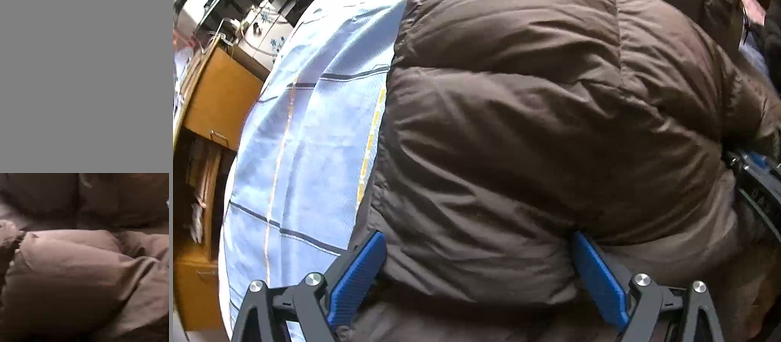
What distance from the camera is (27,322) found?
0.089 metres

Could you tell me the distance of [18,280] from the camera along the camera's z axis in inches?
3.28

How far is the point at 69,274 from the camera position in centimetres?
8.6

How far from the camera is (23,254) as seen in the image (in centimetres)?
8.8

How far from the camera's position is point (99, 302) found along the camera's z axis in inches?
3.45

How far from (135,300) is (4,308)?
7.1 cm

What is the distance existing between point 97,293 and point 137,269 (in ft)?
0.099

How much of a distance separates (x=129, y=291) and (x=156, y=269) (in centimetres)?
2.4

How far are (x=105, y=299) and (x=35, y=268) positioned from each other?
3.8 cm

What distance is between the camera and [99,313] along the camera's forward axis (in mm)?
89

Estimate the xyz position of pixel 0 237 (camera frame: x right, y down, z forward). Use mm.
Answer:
(-49, -14, 96)

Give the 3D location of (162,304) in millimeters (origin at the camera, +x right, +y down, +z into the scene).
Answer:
(44, 23, 89)

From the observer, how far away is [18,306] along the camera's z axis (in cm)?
8.5

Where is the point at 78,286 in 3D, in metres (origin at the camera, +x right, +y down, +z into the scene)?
(-0.003, 0.014, 0.086)

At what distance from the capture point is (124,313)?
0.090 meters

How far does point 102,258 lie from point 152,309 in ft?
0.125

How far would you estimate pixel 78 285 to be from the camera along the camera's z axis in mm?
86

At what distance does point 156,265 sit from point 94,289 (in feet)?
0.145
